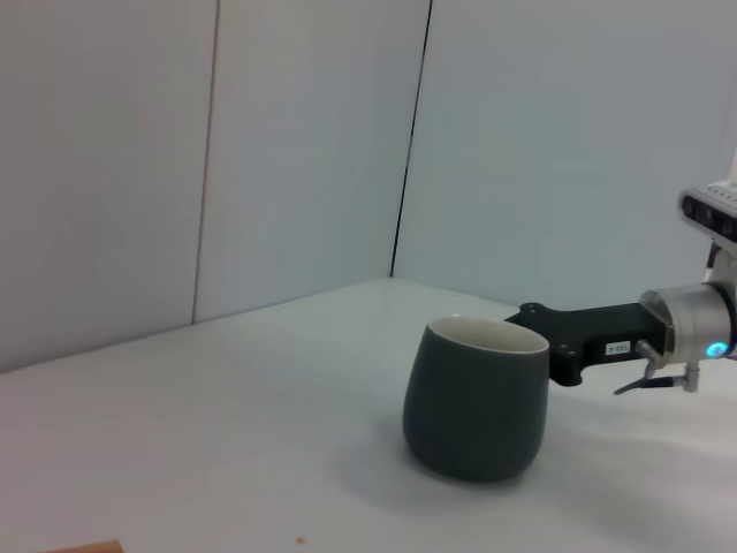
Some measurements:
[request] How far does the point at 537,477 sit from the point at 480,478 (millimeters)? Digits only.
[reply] 43
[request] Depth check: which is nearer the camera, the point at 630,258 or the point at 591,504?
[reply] point at 591,504
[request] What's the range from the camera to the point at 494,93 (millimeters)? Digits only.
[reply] 906
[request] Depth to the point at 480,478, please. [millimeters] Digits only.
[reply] 441
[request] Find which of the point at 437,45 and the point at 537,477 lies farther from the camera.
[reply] point at 437,45
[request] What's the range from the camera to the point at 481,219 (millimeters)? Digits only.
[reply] 941
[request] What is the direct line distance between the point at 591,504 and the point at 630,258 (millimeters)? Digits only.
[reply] 497
